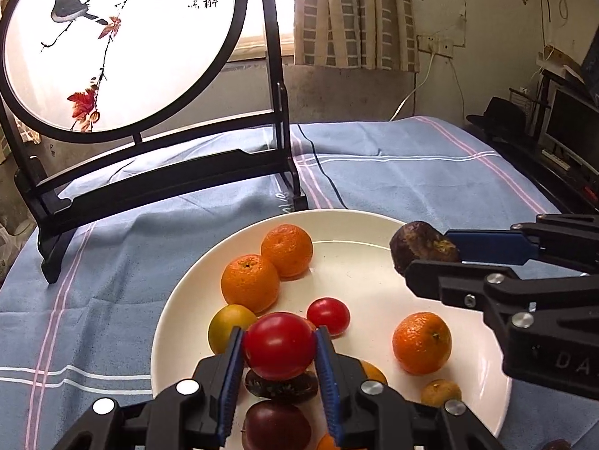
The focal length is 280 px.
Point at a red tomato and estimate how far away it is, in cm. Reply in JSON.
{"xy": [278, 345], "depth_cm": 10.2}
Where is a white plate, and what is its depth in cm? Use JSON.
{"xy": [351, 267], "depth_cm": 24.3}
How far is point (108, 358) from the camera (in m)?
0.201
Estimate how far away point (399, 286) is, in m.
0.225
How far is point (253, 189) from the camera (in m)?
0.368
